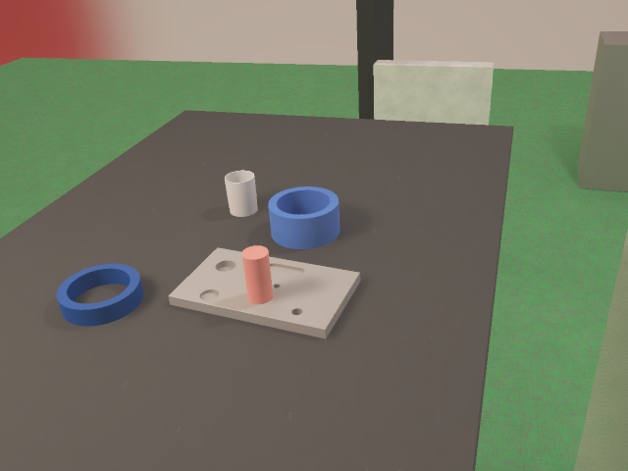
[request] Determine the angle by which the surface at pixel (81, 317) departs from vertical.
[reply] approximately 0°
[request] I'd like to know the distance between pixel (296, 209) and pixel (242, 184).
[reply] approximately 3 inches
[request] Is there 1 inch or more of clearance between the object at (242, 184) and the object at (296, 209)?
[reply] yes
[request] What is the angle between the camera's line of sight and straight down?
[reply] approximately 60°
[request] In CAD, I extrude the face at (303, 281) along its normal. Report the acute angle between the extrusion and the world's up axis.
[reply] approximately 0°
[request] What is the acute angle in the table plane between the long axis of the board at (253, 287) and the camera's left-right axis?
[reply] approximately 23°
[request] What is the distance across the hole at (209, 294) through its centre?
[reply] approximately 1 inch
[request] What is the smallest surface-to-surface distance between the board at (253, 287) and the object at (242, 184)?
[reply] approximately 4 inches
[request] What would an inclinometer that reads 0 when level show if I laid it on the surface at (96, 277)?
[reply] approximately 90°
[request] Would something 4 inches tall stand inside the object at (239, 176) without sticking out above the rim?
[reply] no
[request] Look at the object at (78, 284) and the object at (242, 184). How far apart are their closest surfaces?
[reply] approximately 8 inches
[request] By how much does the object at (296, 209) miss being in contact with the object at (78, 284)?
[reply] approximately 8 inches
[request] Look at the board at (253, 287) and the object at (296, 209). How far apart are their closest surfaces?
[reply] approximately 2 inches
